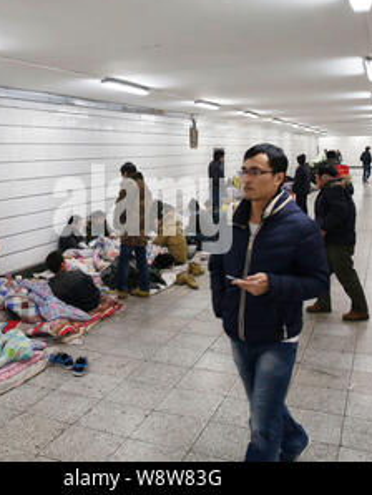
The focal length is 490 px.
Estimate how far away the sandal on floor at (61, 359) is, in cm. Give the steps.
Edges: (49, 356), (73, 362)
Actual size ≈ 25.1 cm
Size in the image = √((73 - 49)² + (362 - 356)²) = 25 px
Distance = focal length · actual size / size in the image = 490 · 25.1 / 25 = 492.0 cm
